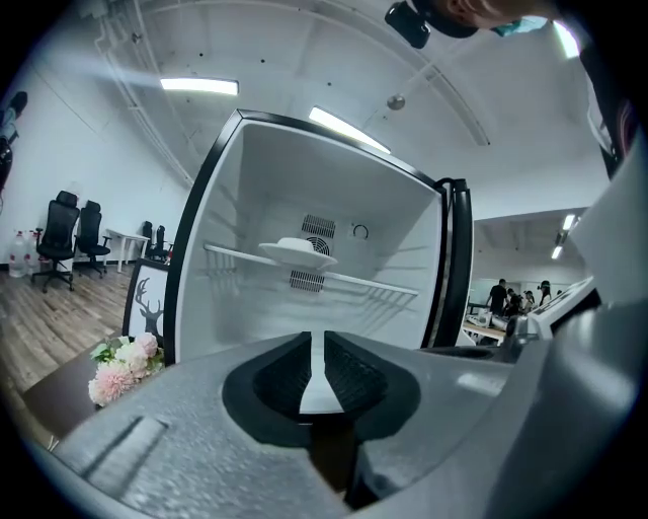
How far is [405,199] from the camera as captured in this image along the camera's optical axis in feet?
0.919

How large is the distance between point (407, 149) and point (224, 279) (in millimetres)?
2378

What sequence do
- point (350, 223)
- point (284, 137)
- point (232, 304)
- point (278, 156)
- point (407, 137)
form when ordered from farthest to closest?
1. point (407, 137)
2. point (350, 223)
3. point (232, 304)
4. point (278, 156)
5. point (284, 137)

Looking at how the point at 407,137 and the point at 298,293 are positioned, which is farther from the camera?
the point at 407,137

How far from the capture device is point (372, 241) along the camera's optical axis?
0.437m

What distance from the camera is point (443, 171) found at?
1514mm

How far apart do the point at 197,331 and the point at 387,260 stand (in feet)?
1.362

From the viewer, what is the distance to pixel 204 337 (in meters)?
0.202

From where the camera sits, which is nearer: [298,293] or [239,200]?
[239,200]

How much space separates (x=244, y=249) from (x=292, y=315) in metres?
0.205

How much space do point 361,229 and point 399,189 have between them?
181 millimetres

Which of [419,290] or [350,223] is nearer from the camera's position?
[419,290]

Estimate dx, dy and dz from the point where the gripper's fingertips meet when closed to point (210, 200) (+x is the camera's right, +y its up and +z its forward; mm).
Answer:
(-154, 129, 57)

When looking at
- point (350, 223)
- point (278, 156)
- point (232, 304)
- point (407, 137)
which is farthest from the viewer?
point (407, 137)

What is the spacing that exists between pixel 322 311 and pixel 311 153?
1.186ft

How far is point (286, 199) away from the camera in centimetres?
38.3

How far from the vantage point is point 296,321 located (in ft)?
1.237

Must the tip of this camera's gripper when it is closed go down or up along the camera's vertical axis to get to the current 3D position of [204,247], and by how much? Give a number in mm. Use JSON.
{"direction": "up", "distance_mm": 67}

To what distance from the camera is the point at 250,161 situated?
23.1 cm

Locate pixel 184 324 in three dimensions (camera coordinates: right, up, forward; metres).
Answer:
(-0.180, -0.088, 0.151)

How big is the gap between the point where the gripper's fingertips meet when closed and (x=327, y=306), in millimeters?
302

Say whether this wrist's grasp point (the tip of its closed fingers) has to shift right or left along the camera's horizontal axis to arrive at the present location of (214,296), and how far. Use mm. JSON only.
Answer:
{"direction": "left", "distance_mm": 196}

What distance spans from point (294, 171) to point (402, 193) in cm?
21.7

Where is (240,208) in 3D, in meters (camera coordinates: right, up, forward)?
(-0.157, 0.096, 0.267)

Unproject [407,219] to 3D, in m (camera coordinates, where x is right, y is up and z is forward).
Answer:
(0.194, 0.088, 0.316)

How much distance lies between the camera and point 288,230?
386mm

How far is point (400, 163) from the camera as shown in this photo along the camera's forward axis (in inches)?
8.82
